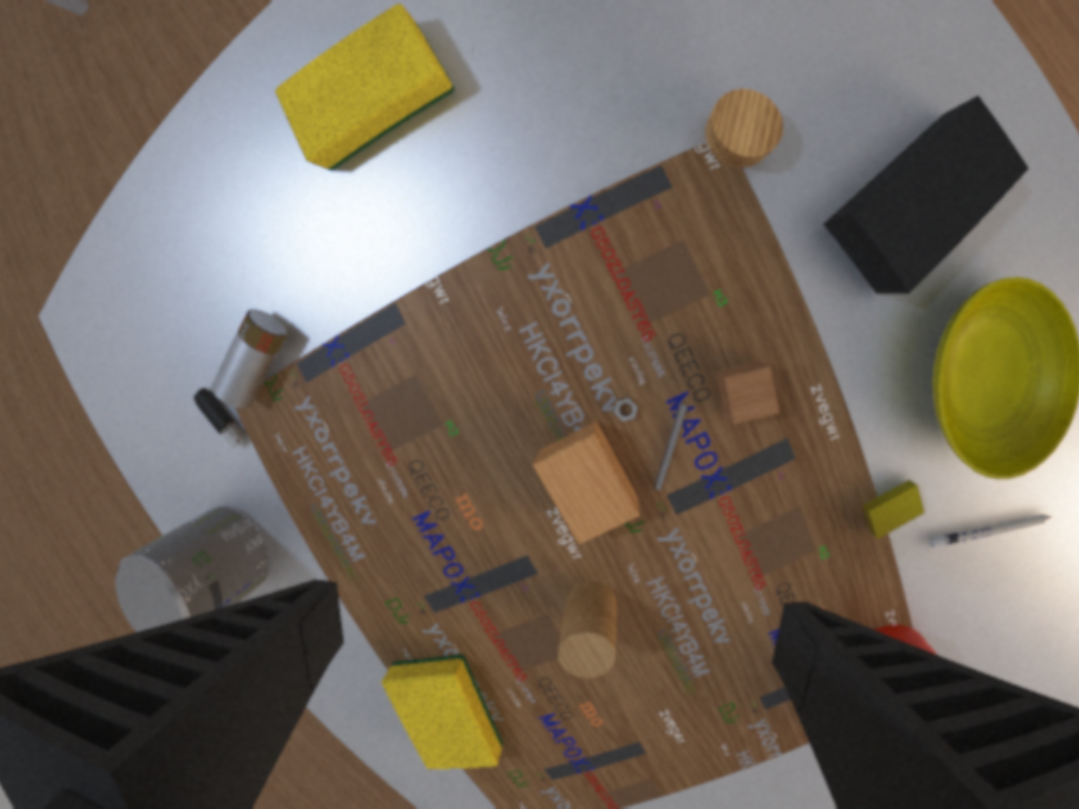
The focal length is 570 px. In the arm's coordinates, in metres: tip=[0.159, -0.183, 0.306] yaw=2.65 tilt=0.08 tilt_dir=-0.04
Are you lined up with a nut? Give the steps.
Nut: at (621, 415)
Where the gripper would land: (599, 401)
Gap right in the image ≈ 0.014 m
Gap up in the image ≈ -0.006 m
Image right, in the arm's axes = (cos(yaw), sin(yaw)) = (cos(2.65), sin(2.65)) = (-0.882, 0.472)
Image up, in the arm's axes = (-sin(yaw), cos(yaw)) = (-0.472, -0.882)
Move = gap right * image right + gap up * image up = 0.014 * (-0.882, 0.472) + (-0.006) * (-0.472, -0.882) = (-0.010, 0.012) m
New position = tip + move = (0.159, -0.183) + (-0.010, 0.012) = (0.149, -0.171) m
Distance to move = sqrt((-0.010)^2 + 0.012^2) = 0.016 m
Lined up (within 0.02 m)? 0.016 < 0.02, so yes
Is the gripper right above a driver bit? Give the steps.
Driver bit: at (670, 445)
Where the gripper would land: (599, 401)
Gap right in the image ≈ 0.046 m
Gap up in the image ≈ -0.024 m
Image right, in the arm's axes = (cos(yaw), sin(yaw)) = (cos(2.65), sin(2.65)) = (-0.882, 0.472)
Image up, in the arm's axes = (-sin(yaw), cos(yaw)) = (-0.472, -0.882)
Move = gap right * image right + gap up * image up = 0.046 * (-0.882, 0.472) + (-0.024) * (-0.472, -0.882) = (-0.029, 0.043) m
New position = tip + move = (0.159, -0.183) + (-0.029, 0.043) = (0.130, -0.140) m
Distance to move = sqrt((-0.029)^2 + 0.043^2) = 0.052 m
Lined up (within 0.02 m)? 0.052 >= 0.02, so no
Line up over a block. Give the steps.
Block: at (587, 482)
Where the gripper would land: (599, 401)
Gap right in the image ≈ -0.003 m
Gap up in the image ≈ -0.041 m
Image right, in the arm's axes = (cos(yaw), sin(yaw)) = (cos(2.65), sin(2.65)) = (-0.882, 0.472)
Image up, in the arm's axes = (-sin(yaw), cos(yaw)) = (-0.472, -0.882)
Move = gap right * image right + gap up * image up = -0.003 * (-0.882, 0.472) + (-0.041) * (-0.472, -0.882) = (0.022, 0.035) m
New position = tip + move = (0.159, -0.183) + (0.022, 0.035) = (0.181, -0.148) m
Distance to move = sqrt(0.022^2 + 0.035^2) = 0.041 m
Lined up to begin with (within 0.02 m)? 0.041 >= 0.02, so no
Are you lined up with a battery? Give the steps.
Battery: at (248, 358)
Where the gripper would land: (599, 401)
Gap right in the image ≈ -0.227 m
Gap up in the image ≈ 0.021 m
Image right, in the arm's axes = (cos(yaw), sin(yaw)) = (cos(2.65), sin(2.65)) = (-0.882, 0.472)
Image up, in the arm's axes = (-sin(yaw), cos(yaw)) = (-0.472, -0.882)
Move = gap right * image right + gap up * image up = -0.227 * (-0.882, 0.472) + 0.021 * (-0.472, -0.882) = (0.190, -0.126) m
New position = tip + move = (0.159, -0.183) + (0.190, -0.126) = (0.349, -0.309) m
Distance to move = sqrt(0.190^2 + (-0.126)^2) = 0.228 m
Lined up (within 0.02 m)? 0.228 >= 0.02, so no
